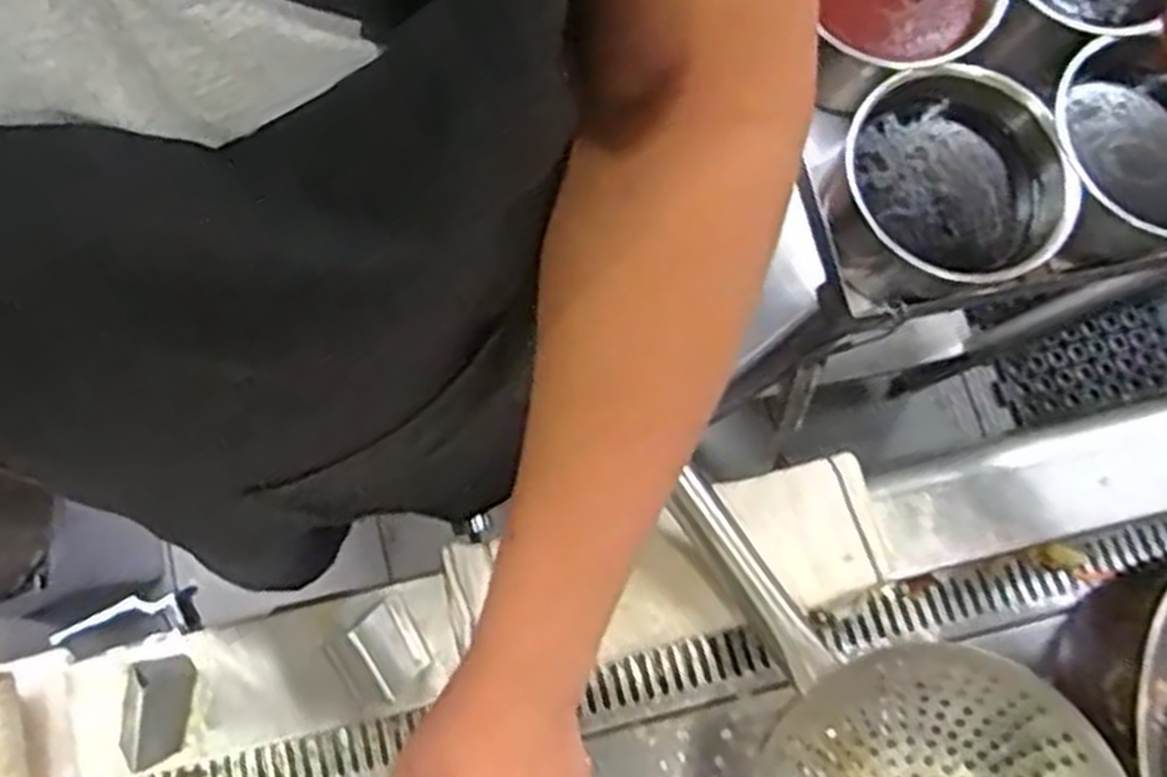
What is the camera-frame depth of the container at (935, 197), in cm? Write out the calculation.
Opposite edges: (819, 190), (1083, 190)
True size across the view ≈ 19.2 cm
Apparent size = 1083 − 819 = 264 px
Focal length ≈ 1000 px
Distance = focal length × true size / apparent size = 1000 × 19.2 / 264 = 72.7 cm
